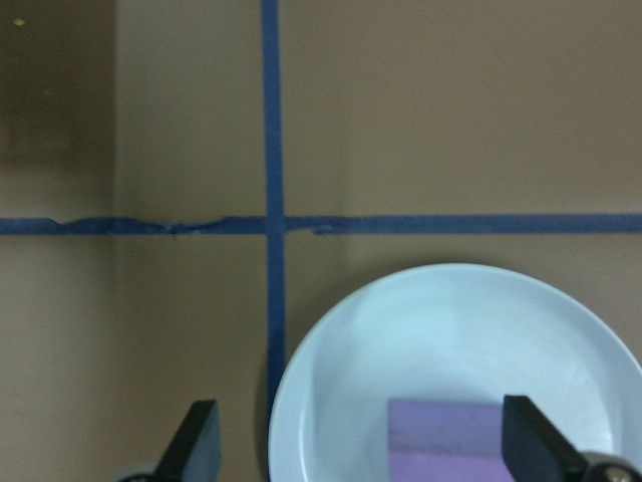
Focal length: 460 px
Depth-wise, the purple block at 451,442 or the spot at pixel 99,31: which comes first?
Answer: purple block at 451,442
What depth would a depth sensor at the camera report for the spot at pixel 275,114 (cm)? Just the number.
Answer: 25.9
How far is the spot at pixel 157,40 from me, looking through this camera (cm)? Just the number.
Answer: 26.9
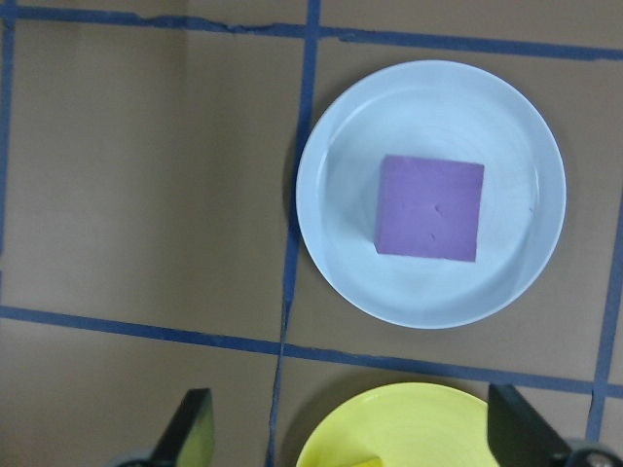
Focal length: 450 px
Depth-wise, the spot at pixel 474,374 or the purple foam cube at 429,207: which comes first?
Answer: purple foam cube at 429,207
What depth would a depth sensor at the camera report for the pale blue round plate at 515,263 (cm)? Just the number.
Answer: 33.1
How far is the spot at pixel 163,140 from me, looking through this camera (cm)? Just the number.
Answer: 35.0
